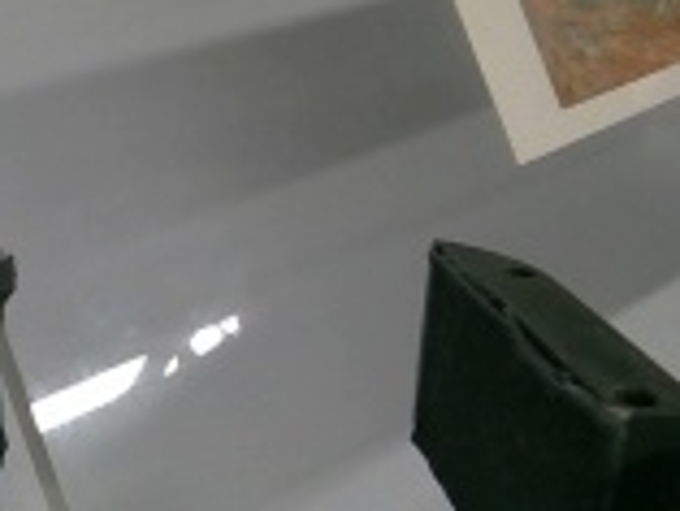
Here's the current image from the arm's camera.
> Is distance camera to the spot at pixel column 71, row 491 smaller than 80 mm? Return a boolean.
false
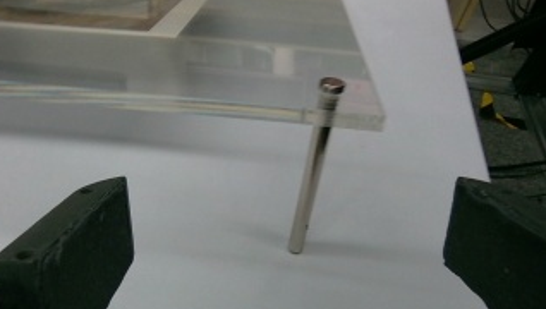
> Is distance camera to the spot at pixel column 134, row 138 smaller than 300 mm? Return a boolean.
true
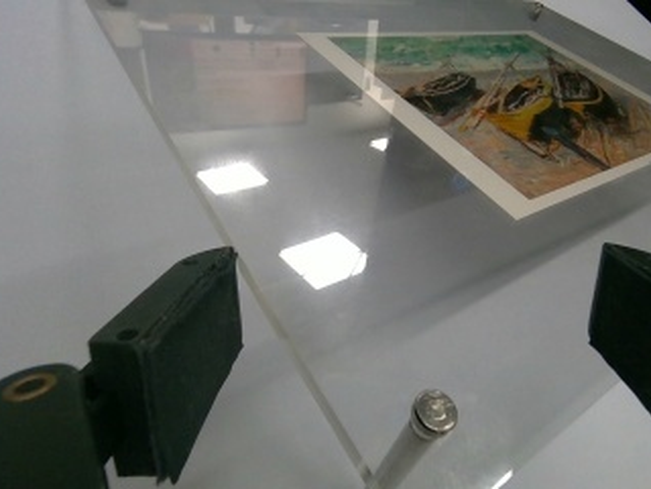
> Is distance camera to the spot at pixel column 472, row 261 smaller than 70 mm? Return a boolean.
false
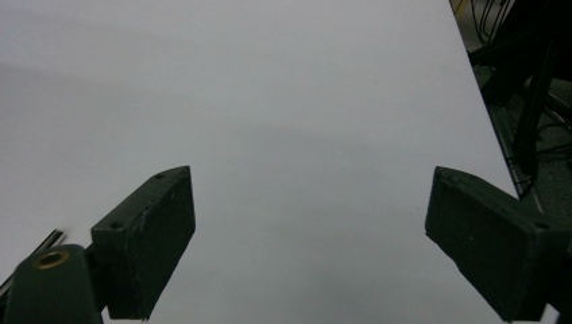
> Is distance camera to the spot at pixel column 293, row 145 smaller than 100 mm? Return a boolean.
false
